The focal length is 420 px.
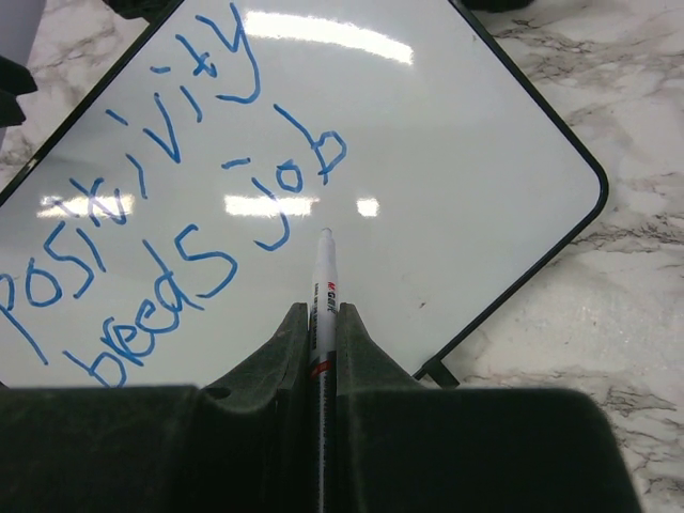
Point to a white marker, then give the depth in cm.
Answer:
(324,280), 15.4 cm

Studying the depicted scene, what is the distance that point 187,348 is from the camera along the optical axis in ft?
0.991

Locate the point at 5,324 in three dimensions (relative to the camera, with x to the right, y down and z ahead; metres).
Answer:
(-0.243, 0.047, 0.297)

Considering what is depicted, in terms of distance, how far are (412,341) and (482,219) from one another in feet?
0.329

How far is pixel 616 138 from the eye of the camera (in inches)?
12.62

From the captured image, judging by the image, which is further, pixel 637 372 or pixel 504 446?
pixel 637 372

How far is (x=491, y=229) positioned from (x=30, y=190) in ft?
1.042

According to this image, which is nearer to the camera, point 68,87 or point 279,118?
point 279,118

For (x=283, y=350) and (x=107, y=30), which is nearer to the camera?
(x=283, y=350)

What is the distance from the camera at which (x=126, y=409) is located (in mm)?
35

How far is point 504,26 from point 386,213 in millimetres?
223

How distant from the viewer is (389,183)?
28.6cm

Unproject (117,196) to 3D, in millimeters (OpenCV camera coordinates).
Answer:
(-155, -43, 284)

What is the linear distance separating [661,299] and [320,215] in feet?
0.809

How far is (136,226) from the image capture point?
0.942ft

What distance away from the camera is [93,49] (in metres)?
0.563

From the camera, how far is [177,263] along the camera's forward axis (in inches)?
11.49

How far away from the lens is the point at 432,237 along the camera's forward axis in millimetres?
293
